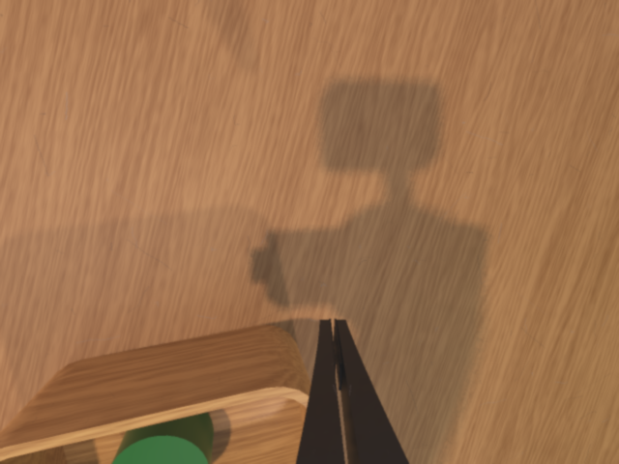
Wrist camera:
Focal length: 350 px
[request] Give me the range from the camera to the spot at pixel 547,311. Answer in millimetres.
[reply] 264 mm
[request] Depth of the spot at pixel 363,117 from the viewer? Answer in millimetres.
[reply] 215 mm
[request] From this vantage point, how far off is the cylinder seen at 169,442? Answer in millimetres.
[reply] 182 mm
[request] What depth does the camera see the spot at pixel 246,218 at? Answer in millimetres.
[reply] 210 mm
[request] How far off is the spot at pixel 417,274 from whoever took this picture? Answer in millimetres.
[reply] 238 mm
